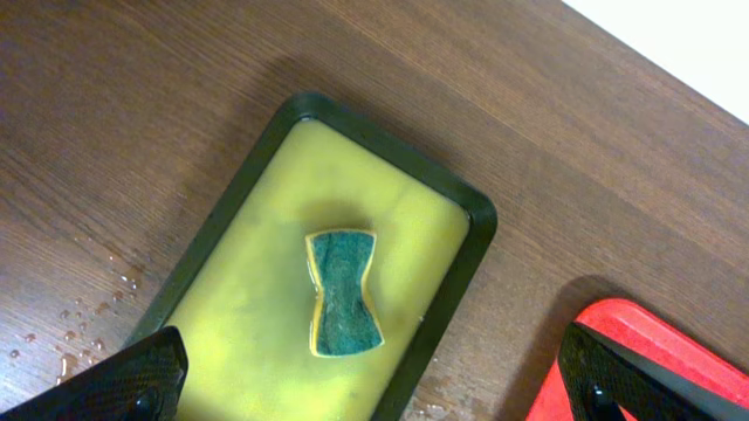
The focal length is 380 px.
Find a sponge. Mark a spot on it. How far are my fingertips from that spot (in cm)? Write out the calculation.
Where the fingertips would meet: at (372, 346), depth ≈ 9.5 cm
Sponge: at (346, 333), depth ≈ 27.8 cm
Forward = object depth - fingertip depth = 27.8 - 9.5 = 18.3 cm
Right of the fingertips ≈ -2.0 cm
Down from the fingertips ≈ 5.6 cm
Distance = √(forward² + right² + down²) = √(18.3² + (-2.0)² + 5.6²) = 19.2 cm
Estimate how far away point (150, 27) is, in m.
0.313
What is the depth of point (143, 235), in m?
0.292
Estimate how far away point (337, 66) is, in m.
0.335
